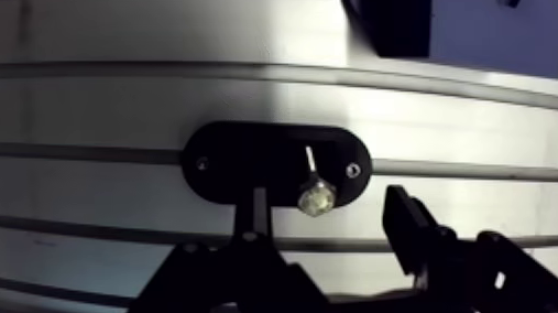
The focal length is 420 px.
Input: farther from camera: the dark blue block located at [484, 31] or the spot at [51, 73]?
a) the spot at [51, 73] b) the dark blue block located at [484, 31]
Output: a)
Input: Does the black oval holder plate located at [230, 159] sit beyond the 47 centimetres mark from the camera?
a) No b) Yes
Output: a)
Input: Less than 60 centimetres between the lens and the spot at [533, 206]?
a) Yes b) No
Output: a)
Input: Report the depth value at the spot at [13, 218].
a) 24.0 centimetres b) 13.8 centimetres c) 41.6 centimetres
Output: a)
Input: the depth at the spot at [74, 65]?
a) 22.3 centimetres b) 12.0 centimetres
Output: a)
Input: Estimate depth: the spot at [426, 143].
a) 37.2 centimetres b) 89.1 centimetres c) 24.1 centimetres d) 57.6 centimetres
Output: c)
